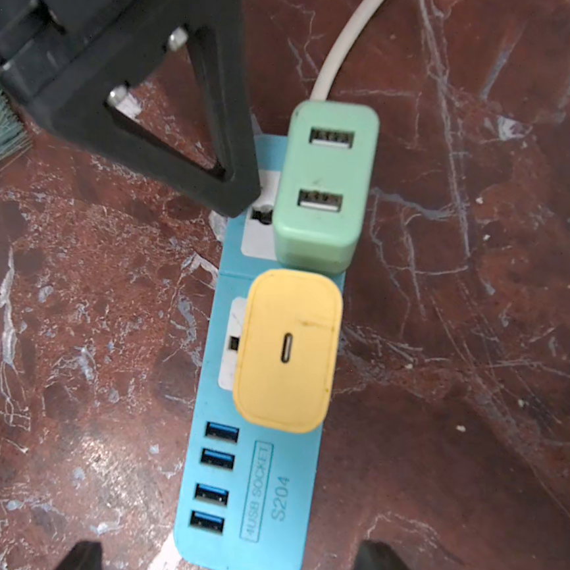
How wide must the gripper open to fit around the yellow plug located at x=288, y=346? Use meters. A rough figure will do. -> Around 0.03 m.
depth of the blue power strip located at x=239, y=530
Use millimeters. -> Around 164 mm.
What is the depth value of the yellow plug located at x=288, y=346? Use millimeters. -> Around 127 mm.
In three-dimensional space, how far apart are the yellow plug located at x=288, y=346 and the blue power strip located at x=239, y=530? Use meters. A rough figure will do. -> Around 0.08 m.
